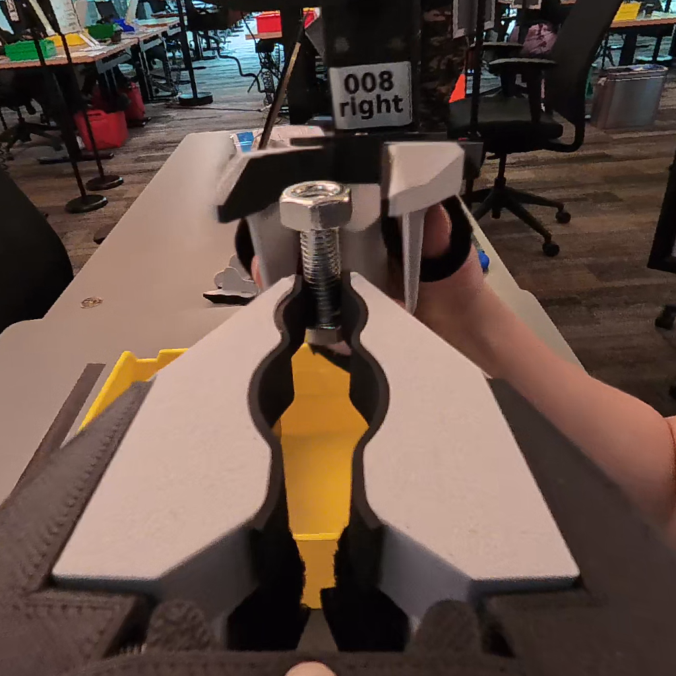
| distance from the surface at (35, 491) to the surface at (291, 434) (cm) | 47.6 |
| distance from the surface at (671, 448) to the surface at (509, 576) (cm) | 39.6 |
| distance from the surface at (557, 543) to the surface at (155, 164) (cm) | 427.4 |
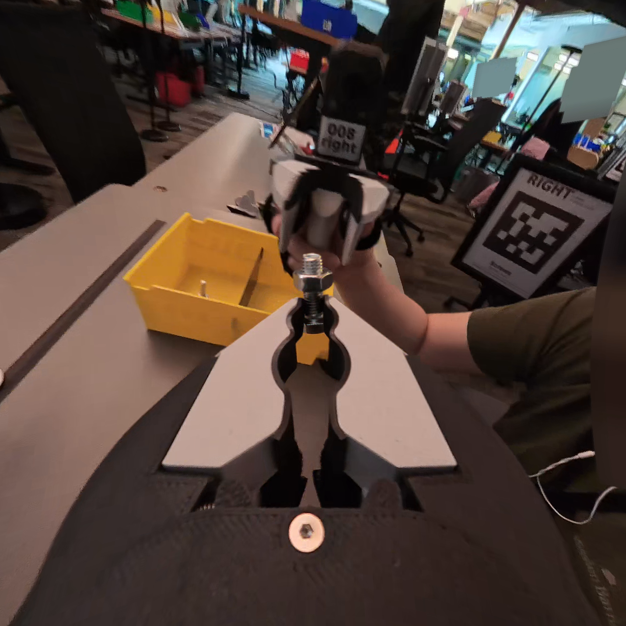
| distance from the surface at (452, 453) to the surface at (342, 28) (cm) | 208.2 |
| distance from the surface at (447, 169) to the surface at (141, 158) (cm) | 193.7 |
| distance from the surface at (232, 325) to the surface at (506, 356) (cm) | 38.3 |
